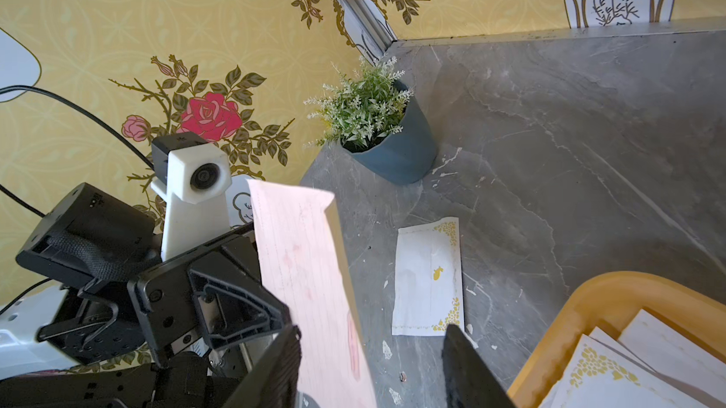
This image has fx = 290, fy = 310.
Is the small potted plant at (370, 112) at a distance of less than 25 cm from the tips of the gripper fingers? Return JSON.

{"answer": false}

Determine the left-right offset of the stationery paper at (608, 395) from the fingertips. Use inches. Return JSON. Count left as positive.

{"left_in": -7.8}

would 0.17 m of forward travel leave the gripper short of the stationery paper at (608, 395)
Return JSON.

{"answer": false}

